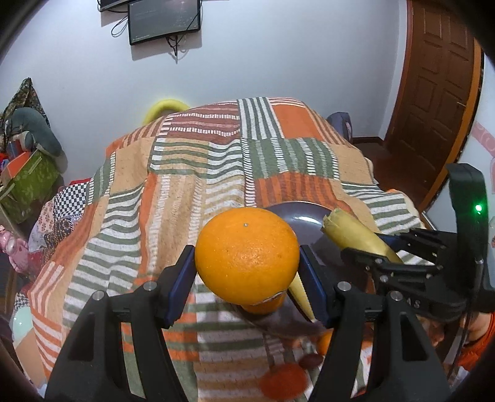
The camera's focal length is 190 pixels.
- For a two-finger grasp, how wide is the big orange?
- 6.0 centimeters
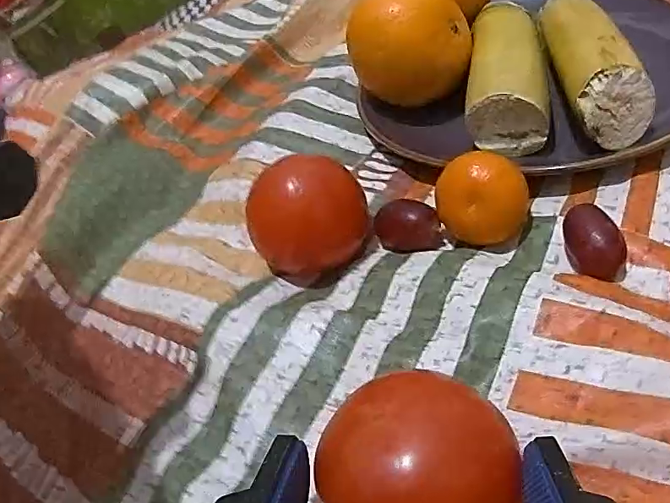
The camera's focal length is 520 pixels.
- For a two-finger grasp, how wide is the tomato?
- 4.5 centimeters
